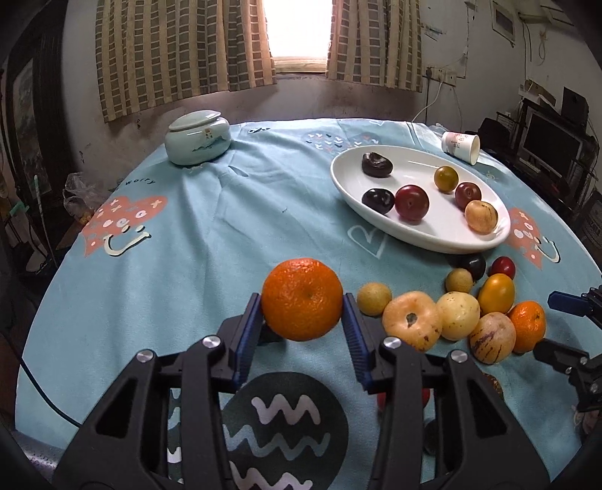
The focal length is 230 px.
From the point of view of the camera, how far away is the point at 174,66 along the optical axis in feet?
2.266

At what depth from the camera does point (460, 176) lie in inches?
12.13

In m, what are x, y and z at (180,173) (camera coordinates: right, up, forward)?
(-0.213, 0.115, 0.358)

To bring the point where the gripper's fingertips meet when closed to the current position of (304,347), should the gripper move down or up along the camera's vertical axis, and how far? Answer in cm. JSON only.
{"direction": "down", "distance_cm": 4.0}

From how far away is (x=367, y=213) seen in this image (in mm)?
209

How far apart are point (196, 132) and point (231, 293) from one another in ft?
1.036

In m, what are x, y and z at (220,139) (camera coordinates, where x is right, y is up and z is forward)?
(-0.149, 0.185, 0.385)

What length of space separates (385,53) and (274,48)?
0.476 m

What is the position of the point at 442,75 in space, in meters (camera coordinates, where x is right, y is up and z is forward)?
(0.762, 0.878, 0.830)

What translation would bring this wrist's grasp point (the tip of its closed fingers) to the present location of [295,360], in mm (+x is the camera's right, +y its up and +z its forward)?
(-4, -47, 9)

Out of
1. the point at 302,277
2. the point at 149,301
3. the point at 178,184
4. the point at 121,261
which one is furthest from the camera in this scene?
the point at 178,184

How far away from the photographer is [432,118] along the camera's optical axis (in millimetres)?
975

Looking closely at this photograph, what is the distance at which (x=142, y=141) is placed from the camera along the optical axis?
2.942ft

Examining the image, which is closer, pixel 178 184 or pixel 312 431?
pixel 312 431

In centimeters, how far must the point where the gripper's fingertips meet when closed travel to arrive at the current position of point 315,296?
2.6

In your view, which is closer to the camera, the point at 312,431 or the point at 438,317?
the point at 312,431

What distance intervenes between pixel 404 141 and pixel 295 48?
0.729 meters

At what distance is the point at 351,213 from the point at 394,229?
70mm

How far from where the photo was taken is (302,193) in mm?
289

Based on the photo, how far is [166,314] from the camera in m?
0.159

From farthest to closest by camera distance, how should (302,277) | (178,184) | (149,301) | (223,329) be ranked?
(178,184)
(149,301)
(302,277)
(223,329)

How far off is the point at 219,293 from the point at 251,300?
0.082 meters

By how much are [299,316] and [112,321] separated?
0.174 metres

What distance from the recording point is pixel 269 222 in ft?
0.817

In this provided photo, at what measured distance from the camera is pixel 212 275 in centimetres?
19.2

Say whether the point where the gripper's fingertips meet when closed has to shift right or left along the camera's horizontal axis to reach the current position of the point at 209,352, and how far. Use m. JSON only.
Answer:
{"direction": "left", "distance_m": 0.032}

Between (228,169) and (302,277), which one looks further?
(228,169)
